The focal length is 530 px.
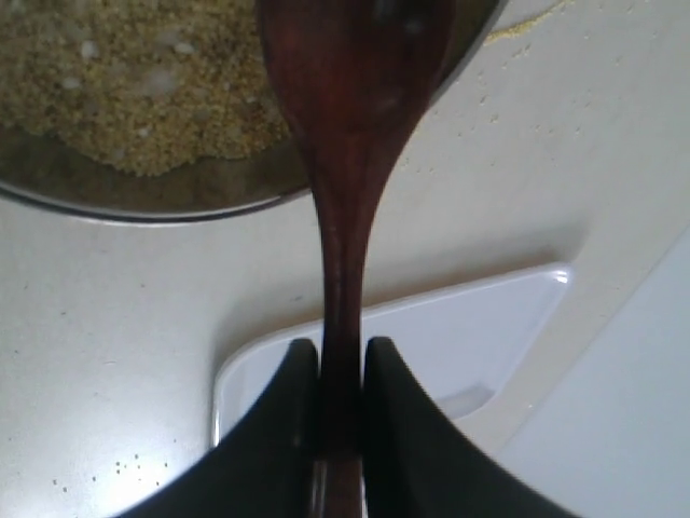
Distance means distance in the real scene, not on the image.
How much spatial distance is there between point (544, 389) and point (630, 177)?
0.305m

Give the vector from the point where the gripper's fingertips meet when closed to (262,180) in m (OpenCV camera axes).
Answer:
(-0.021, -0.047, 0.019)

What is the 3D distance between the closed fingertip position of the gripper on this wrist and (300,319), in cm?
17.6

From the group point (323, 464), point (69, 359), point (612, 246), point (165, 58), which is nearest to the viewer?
point (323, 464)

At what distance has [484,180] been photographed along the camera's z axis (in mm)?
282

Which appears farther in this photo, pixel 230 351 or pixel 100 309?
pixel 230 351

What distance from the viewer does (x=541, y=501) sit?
0.205 feet

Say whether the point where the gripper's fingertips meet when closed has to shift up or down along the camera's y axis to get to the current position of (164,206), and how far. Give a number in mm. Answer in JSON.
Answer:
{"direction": "up", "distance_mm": 39}

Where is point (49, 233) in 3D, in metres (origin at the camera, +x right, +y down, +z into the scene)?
(-0.105, -0.001, 0.192)

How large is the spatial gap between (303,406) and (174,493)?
2.8 cm

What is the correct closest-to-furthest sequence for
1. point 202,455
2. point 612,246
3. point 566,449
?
point 202,455 < point 612,246 < point 566,449

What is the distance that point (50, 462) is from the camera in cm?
28.1

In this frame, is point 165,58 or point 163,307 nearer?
point 165,58

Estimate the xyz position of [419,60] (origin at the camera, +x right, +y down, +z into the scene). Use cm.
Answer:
(1.5, -3.5, 10.6)

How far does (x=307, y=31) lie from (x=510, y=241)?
10.31 inches

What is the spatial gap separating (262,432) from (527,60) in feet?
0.698

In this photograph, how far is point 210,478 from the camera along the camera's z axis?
6.7 cm

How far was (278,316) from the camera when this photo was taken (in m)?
0.283

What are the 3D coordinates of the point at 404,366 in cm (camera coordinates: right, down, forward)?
(1.2, 2.5, 10.2)

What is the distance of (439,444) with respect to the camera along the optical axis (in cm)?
7.7

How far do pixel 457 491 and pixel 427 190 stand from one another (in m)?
0.212

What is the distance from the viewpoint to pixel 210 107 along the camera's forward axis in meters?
0.132

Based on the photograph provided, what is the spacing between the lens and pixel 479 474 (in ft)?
0.226

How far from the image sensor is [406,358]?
37.9cm

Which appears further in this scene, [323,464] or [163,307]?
[163,307]

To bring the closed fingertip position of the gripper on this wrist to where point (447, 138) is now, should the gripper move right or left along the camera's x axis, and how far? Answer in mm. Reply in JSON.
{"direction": "right", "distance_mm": 50}

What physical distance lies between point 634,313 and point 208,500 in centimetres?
54.3
